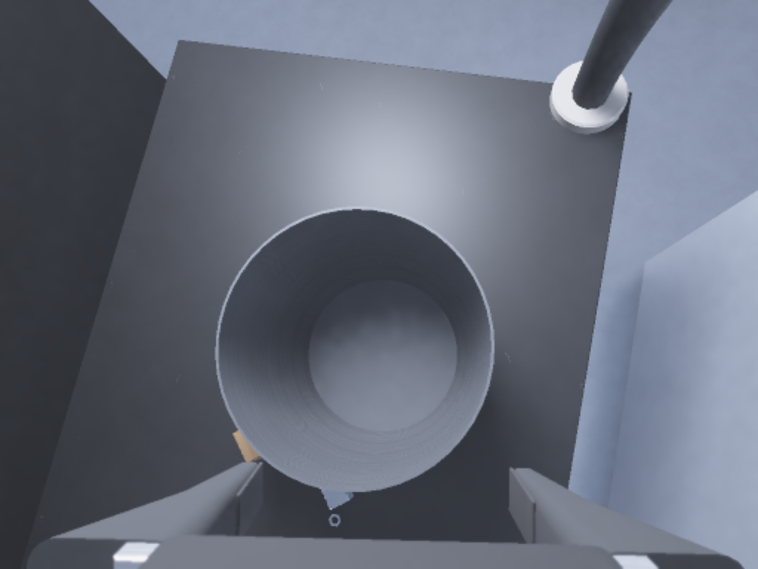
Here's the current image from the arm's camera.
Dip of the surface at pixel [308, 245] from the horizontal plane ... 87°
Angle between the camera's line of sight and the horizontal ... 77°
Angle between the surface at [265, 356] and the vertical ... 8°
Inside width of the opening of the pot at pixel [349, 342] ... 0.241 meters
